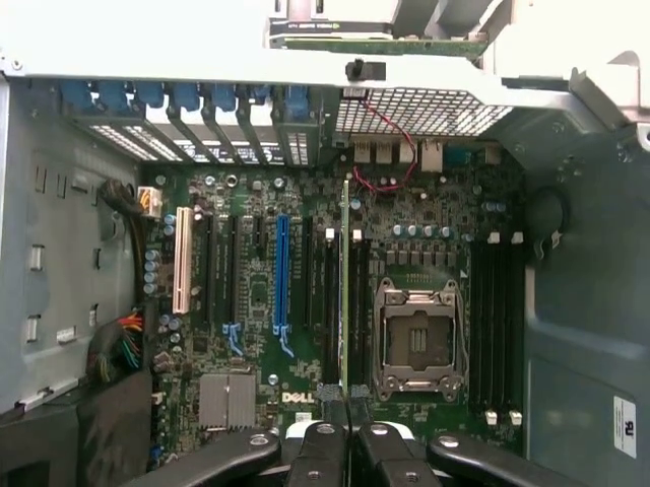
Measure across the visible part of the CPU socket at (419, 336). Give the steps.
True size ≈ 8.3 cm
Edges: (418, 390), (420, 290)
Apparent size = √((420 − 418)² + (390 − 290)²) = 100 px
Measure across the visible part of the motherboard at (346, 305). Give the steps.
True size ≈ 30.6 cm
Edges: (159, 312), (522, 299)
Apparent size = √((522 − 159)² + (312 − 299)²) = 363 px
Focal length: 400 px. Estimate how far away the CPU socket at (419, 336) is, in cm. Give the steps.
Depth = focal length × true size / apparent size = 400 × 8.3 / 100 = 33.2 cm
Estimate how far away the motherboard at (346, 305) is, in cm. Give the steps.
Depth = focal length × true size / apparent size = 400 × 30.6 / 363 = 33.7 cm
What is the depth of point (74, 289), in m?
0.250
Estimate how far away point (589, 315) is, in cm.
26.5
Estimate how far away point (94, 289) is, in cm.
27.4
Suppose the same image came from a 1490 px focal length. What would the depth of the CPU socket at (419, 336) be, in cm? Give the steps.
Depth = focal length × true size / apparent size = 1490 × 8.3 / 100 = 123.7 cm
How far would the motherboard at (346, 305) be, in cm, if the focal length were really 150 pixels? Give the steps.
Depth = focal length × true size / apparent size = 150 × 30.6 / 363 = 12.6 cm
